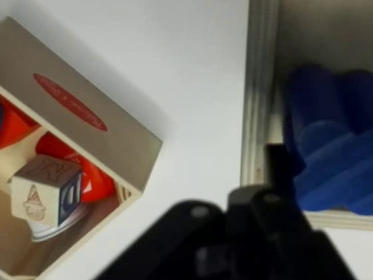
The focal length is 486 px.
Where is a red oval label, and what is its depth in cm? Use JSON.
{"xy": [69, 103], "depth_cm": 30.4}
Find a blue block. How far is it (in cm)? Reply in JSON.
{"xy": [346, 147], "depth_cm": 14.3}
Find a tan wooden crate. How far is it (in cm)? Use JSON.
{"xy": [122, 144], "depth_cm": 31.6}
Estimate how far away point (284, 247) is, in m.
0.099
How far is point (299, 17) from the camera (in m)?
0.167
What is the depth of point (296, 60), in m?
0.175
